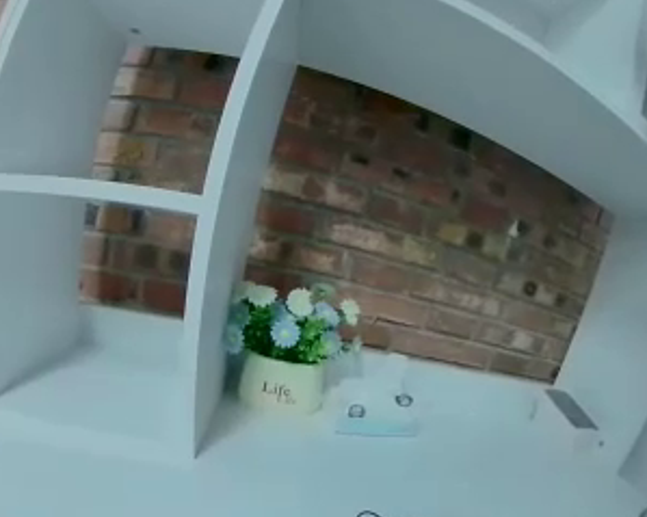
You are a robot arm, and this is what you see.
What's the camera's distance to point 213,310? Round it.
13 inches
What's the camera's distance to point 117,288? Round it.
23 inches
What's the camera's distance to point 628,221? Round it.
21 inches
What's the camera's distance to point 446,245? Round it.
25 inches
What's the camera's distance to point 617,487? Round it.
12 inches
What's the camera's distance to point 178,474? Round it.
11 inches
